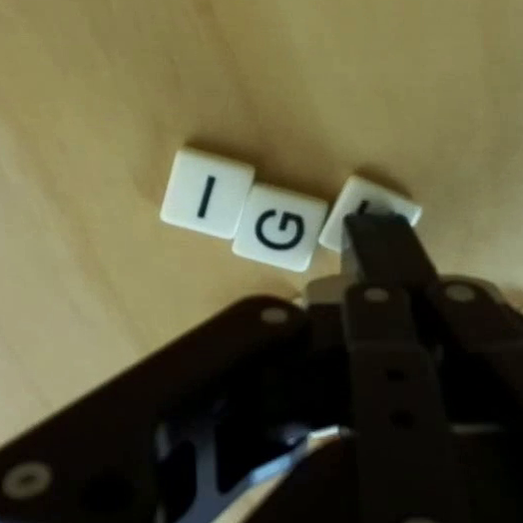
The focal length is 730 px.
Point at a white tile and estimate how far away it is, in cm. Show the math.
Pixel: (211, 180)
Endpoints: (168, 183), (244, 203)
Size in pixels = √((244 - 168)² + (203 - 183)²) = 79 px
Physical size ≈ 1.8 cm
Depth = focal length · physical size / size in pixels = 730 · 1.8 / 79 = 16.6 cm
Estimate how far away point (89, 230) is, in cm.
18.0
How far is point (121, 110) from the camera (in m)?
0.169
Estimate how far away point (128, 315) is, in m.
0.188
